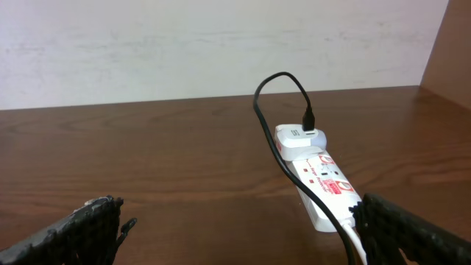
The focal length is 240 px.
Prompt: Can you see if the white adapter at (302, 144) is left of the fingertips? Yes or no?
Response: No.

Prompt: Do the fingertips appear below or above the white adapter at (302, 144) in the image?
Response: Below.

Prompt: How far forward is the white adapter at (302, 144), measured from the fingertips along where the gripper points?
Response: 22.8 cm.

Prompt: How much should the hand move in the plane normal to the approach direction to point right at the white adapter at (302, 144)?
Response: Right: 9.5 cm, down: 8.6 cm.

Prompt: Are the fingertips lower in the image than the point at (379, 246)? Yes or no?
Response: No.

